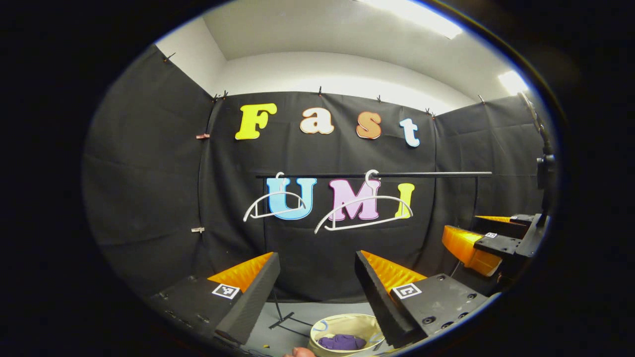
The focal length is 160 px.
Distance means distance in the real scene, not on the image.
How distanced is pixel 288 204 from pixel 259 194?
0.20 m

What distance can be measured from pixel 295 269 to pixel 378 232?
26.04 inches

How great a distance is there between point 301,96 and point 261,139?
1.600 feet

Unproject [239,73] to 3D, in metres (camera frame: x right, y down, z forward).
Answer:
(-0.948, -1.482, 1.310)

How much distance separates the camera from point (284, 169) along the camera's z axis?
99.5cm

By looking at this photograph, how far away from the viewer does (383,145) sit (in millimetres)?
1068

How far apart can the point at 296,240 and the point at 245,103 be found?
3.883ft

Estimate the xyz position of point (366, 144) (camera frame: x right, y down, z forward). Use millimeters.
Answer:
(350, -301, 1060)

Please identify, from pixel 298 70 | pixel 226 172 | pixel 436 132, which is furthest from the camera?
pixel 298 70

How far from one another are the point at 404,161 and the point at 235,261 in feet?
5.07

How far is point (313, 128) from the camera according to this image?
1028mm

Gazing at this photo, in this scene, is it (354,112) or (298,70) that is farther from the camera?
(298,70)

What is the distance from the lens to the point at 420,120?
1086 mm

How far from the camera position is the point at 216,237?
0.90 metres

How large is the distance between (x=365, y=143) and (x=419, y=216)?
790mm

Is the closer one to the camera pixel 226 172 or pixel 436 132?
pixel 226 172

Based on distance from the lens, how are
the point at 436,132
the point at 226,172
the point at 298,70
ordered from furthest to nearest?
1. the point at 298,70
2. the point at 436,132
3. the point at 226,172

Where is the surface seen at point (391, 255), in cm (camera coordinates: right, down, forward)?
(57.8, 65.9, 102.4)

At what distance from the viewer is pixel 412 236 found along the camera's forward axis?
1.04 m

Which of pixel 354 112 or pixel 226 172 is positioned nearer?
pixel 226 172

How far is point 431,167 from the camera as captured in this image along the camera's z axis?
1039 mm

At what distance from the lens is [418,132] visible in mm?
1083

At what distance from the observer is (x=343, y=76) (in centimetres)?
139.0
